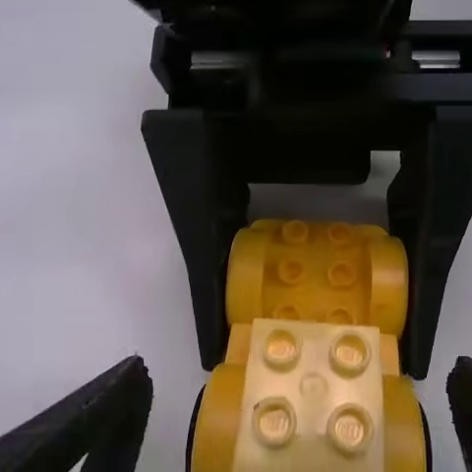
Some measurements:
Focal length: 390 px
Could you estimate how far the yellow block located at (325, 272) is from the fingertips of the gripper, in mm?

The gap is 32 mm.

